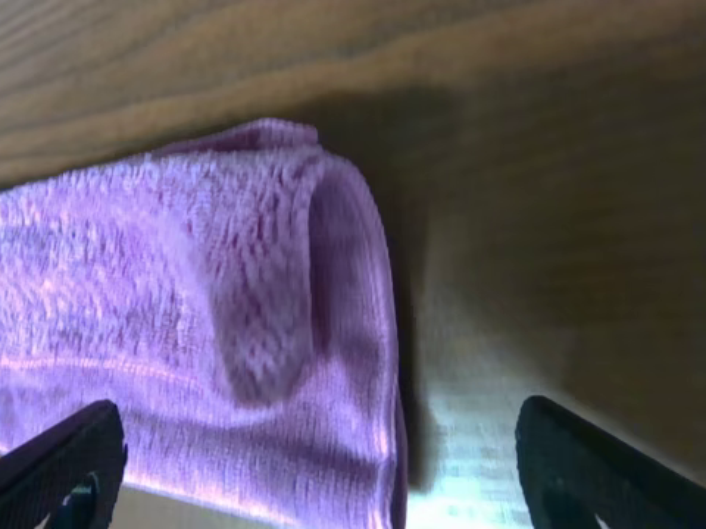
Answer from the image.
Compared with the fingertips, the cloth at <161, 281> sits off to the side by 0.047 m left.
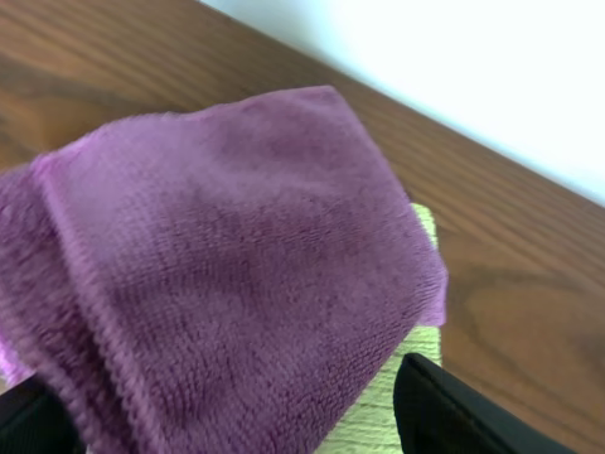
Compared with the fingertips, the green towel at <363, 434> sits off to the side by 0.054 m right.
